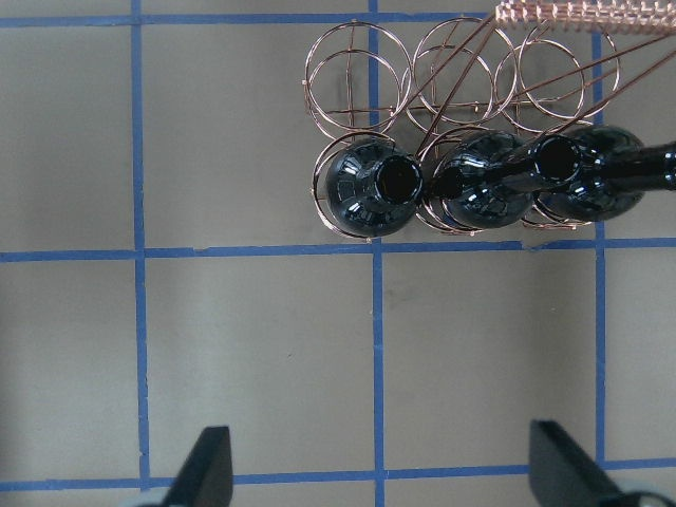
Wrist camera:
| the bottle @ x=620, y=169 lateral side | right |
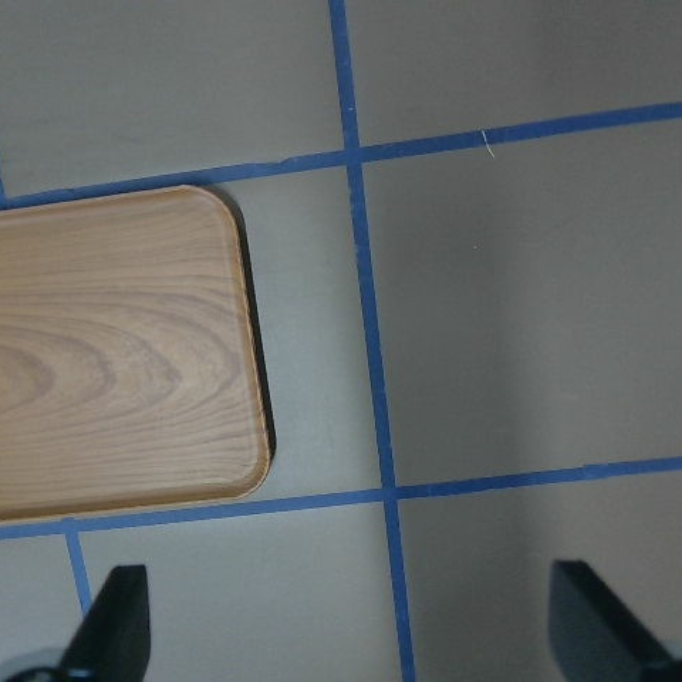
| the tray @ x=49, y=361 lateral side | left |
